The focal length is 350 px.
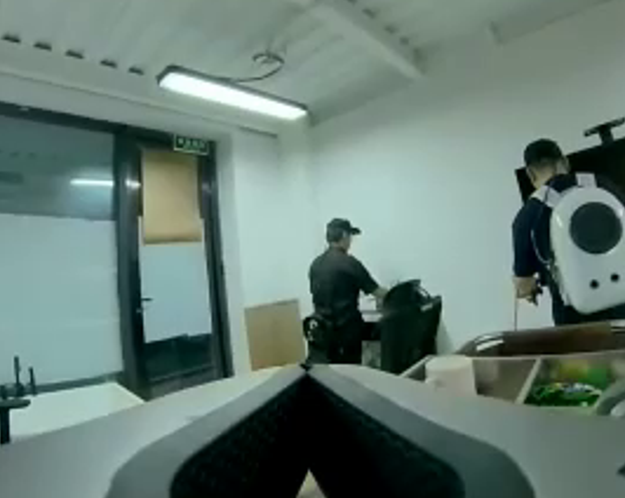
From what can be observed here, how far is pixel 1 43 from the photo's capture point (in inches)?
67.87

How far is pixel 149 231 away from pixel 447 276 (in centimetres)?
261.6

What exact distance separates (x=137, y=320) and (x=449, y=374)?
2.827 meters

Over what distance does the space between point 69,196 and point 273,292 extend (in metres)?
2.040

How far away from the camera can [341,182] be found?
3614 mm

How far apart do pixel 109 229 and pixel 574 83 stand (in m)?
3.968

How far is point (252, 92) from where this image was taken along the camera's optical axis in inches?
91.40

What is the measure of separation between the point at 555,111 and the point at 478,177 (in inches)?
32.32

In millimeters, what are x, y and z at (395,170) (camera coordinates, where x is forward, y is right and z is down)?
(3225, 790, -730)

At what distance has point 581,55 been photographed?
2121 millimetres

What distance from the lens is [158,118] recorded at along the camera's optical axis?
2.963 meters

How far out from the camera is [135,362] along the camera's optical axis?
2.740 m

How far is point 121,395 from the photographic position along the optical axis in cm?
221.1

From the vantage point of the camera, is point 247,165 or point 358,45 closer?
point 358,45

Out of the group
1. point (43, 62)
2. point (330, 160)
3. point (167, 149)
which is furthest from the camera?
point (330, 160)

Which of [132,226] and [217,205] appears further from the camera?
[217,205]

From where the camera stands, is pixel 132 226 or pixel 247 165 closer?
pixel 132 226

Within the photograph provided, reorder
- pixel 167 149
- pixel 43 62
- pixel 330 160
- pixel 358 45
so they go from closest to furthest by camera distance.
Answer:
pixel 43 62 → pixel 358 45 → pixel 167 149 → pixel 330 160

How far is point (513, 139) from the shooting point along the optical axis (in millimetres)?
2539

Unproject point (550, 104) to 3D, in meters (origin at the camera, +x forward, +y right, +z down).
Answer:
(2.325, 1.896, -1.076)

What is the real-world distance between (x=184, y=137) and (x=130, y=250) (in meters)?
1.268

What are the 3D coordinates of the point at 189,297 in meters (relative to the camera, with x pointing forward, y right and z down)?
(3.199, -1.127, 0.462)

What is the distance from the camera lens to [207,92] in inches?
85.48
